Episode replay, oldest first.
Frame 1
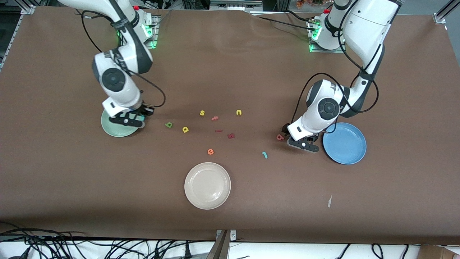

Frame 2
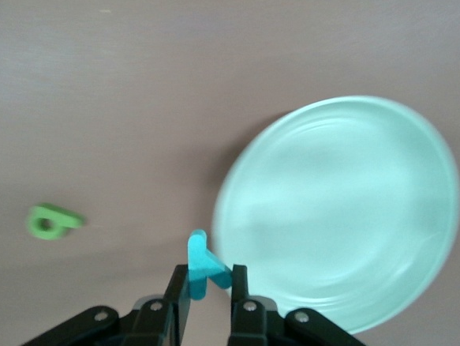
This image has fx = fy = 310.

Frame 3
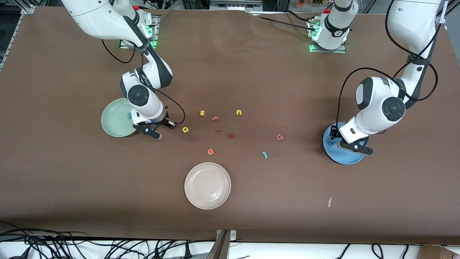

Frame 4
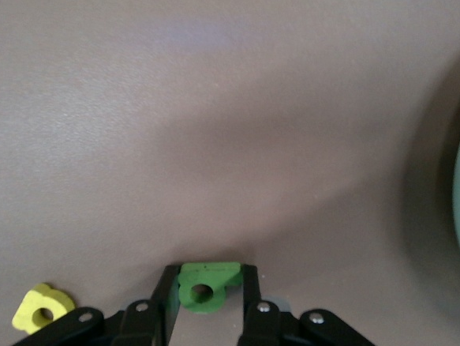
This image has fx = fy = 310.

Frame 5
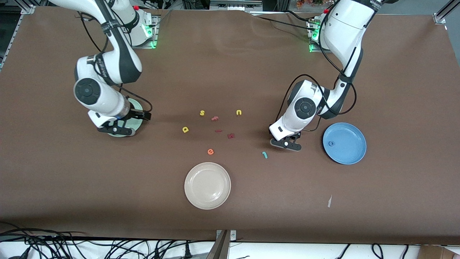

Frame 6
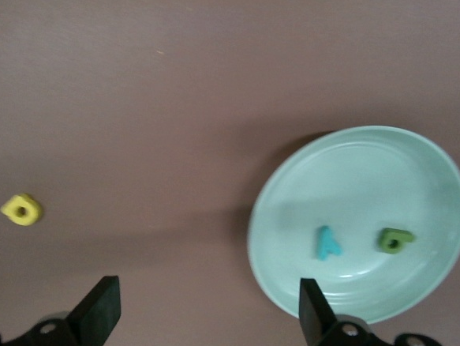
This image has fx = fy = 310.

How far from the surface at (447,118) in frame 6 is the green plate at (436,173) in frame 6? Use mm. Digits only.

50

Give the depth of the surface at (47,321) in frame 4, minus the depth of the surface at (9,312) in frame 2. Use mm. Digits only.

-77

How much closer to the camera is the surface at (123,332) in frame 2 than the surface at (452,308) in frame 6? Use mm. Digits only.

215

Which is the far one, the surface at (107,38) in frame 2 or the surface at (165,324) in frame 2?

surface at (107,38) in frame 2

